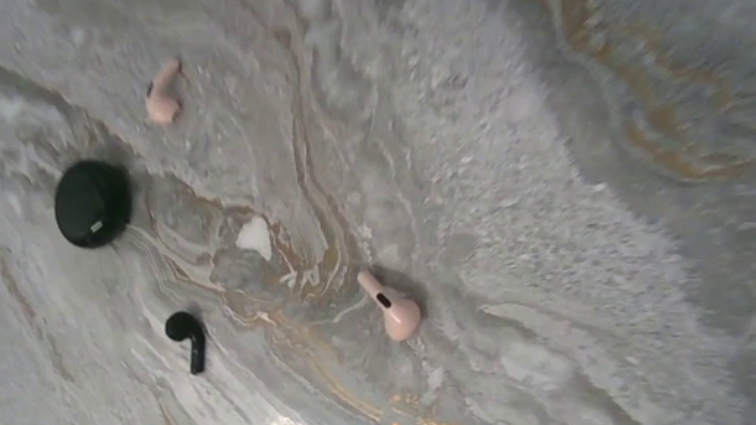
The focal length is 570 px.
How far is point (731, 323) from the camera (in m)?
0.17
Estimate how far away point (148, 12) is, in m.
0.30
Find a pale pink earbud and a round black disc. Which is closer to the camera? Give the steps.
Pale pink earbud: at (402, 312), depth ~ 22.0 cm
Round black disc: at (93, 192), depth ~ 30.3 cm
Compare the depths: 22.0 < 30.3
Answer: pale pink earbud
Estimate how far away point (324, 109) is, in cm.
24.7
